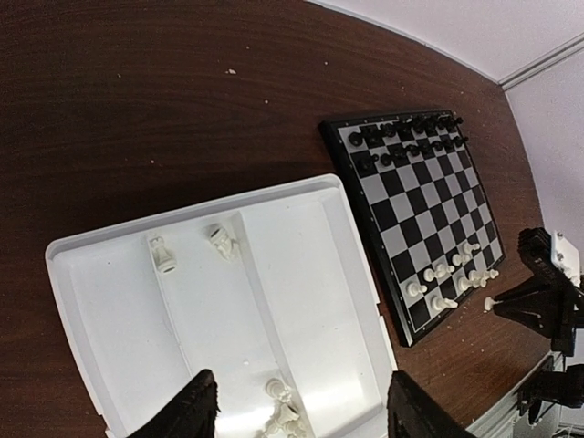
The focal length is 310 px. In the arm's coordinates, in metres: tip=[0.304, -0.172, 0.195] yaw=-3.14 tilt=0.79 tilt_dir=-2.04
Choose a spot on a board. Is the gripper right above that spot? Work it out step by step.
Board: at (404, 166)
Going straight down, the gripper lands at: (216, 336)
Gap right in the picture ≈ 0.219 m
Gap up in the picture ≈ 0.203 m
Picture right, in the arm's axes = (cos(yaw), sin(yaw)) = (cos(-3.14), sin(-3.14)) = (-1.000, -0.002)
Picture up, in the arm's axes = (-sin(yaw), cos(yaw)) = (0.002, -1.000)
Move = gap right × picture right + gap up × picture up = 0.219 × (-1.000, -0.002) + 0.203 × (0.002, -1.000) = (-0.219, -0.203) m
Target = tip + move = (0.304, -0.172) + (-0.219, -0.203) = (0.085, -0.375) m
Distance to move = √((-0.219)² + (-0.203)²) = 0.299 m
Lined up (within 0.02 m)? 0.299 ≥ 0.02, so no
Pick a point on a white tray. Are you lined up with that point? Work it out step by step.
White tray: at (286, 312)
Going straight down, the gripper lands at: (216, 336)
Gap right in the picture ≈ 0.068 m
Gap up in the picture ≈ 0.024 m
Picture right, in the arm's axes = (cos(yaw), sin(yaw)) = (cos(-3.14), sin(-3.14)) = (-1.000, -0.002)
Picture up, in the arm's axes = (-sin(yaw), cos(yaw)) = (0.002, -1.000)
Move = gap right × picture right + gap up × picture up = 0.068 × (-1.000, -0.002) + 0.024 × (0.002, -1.000) = (-0.068, -0.024) m
Target = tip + move = (0.304, -0.172) + (-0.068, -0.024) = (0.236, -0.196) m
Distance to move = √((-0.068)² + (-0.024)²) = 0.072 m
Lined up (within 0.02 m)? 0.072 ≥ 0.02, so no
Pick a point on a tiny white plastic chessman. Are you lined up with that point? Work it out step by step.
Tiny white plastic chessman: at (441, 303)
Going straight down, the gripper lands at: (216, 336)
Gap right in the picture ≈ 0.258 m
Gap up in the picture ≈ 0.029 m
Picture right, in the arm's axes = (cos(yaw), sin(yaw)) = (cos(-3.14), sin(-3.14)) = (-1.000, -0.002)
Picture up, in the arm's axes = (-sin(yaw), cos(yaw)) = (0.002, -1.000)
Move = gap right × picture right + gap up × picture up = 0.258 × (-1.000, -0.002) + 0.029 × (0.002, -1.000) = (-0.258, -0.030) m
Target = tip + move = (0.304, -0.172) + (-0.258, -0.030) = (0.046, -0.202) m
Distance to move = √((-0.258)² + (-0.030)²) = 0.260 m
Lined up (within 0.02 m)? 0.260 ≥ 0.02, so no
